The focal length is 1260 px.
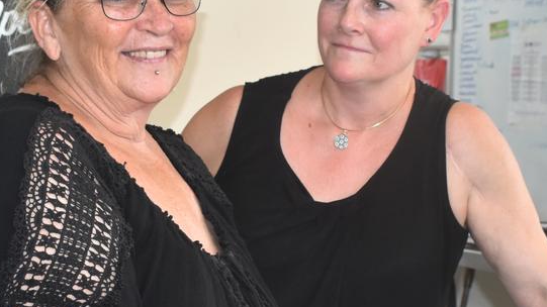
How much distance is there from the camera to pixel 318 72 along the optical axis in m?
2.12

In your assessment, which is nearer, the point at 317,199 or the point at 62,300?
the point at 62,300

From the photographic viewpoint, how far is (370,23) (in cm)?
191

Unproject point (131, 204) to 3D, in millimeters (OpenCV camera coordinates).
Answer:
(-161, 58, 1438)

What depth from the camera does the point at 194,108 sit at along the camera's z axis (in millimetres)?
2928

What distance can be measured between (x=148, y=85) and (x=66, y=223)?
0.30m

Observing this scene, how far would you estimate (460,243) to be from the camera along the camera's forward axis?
2012mm

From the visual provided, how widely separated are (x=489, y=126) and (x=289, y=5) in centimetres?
107

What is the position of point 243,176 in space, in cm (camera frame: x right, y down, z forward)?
(-5, 4, 199)

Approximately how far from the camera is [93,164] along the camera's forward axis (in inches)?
55.9

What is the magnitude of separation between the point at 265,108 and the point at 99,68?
1.81ft

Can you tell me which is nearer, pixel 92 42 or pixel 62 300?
pixel 62 300

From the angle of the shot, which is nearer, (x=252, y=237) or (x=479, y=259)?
(x=252, y=237)

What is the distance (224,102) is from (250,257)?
431 mm

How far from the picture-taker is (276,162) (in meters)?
1.99

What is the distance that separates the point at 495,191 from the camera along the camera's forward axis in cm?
198

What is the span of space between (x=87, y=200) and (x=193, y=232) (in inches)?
10.7

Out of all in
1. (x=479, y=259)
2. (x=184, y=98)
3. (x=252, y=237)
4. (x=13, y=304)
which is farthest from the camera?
(x=479, y=259)

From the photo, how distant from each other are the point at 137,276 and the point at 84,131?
17cm

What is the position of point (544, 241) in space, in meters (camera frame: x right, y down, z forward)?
(0.43, 0.14, 1.97)

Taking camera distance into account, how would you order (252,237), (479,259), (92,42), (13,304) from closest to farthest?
(13,304) → (92,42) → (252,237) → (479,259)

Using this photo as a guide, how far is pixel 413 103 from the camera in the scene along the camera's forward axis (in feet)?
6.72

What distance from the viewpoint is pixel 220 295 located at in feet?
4.99
